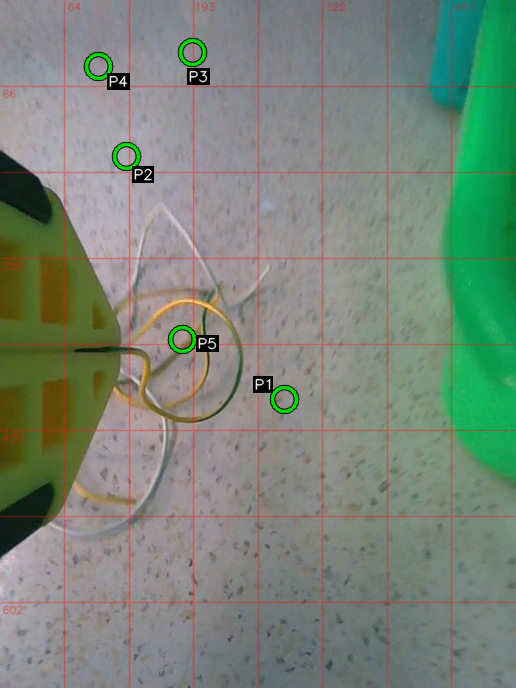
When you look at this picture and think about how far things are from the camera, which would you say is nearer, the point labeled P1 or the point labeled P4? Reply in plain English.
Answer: Of the point labeled P1 and the point labeled P4, the lower depth value goes to the point labeled P1.
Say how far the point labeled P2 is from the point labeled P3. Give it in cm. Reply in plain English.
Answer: The segment joining the point labeled P2 and the point labeled P3 has a length of 13.3 cm.
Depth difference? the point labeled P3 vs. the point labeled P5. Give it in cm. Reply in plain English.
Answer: How much farther the point labeled P3 is than the point labeled P5 from the camera: 12.8 cm.
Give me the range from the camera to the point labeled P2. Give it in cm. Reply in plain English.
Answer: The scene depth at the point labeled P2 is 26.6 cm.
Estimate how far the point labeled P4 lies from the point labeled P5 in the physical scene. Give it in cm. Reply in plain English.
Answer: The point labeled P5 and the point labeled P4 sit about 25.3 cm from each other.
